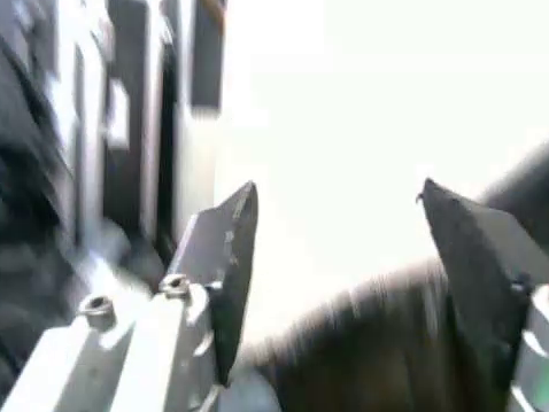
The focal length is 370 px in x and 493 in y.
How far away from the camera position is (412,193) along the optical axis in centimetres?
41.9

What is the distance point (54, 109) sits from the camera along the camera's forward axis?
892mm

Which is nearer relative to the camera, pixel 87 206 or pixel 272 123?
pixel 272 123

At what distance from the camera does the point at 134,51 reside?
97.9 centimetres

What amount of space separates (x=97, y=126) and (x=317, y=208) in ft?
2.213

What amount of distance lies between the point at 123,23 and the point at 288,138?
0.615m

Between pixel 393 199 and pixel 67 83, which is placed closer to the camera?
pixel 393 199

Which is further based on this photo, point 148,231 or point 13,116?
point 148,231

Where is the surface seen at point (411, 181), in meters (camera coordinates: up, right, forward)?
(0.021, 0.158, 0.420)

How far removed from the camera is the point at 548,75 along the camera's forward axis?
320 millimetres

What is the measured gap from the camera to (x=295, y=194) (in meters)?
0.556

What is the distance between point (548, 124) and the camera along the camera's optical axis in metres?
0.320

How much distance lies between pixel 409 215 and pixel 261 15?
0.342m

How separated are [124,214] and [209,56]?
0.517 m

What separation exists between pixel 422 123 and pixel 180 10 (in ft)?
3.558

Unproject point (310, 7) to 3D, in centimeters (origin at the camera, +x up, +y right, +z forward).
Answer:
(21.1, 5.2, 52.4)

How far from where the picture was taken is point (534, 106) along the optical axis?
0.329 m

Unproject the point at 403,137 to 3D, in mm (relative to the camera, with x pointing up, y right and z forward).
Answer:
(61, 151, 427)

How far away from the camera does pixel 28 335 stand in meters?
0.649

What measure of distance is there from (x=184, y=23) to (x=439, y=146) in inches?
42.90

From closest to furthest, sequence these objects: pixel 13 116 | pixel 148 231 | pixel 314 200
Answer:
pixel 314 200 < pixel 13 116 < pixel 148 231

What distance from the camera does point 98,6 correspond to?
91.2 cm

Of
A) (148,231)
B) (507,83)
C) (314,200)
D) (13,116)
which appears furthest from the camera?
(148,231)
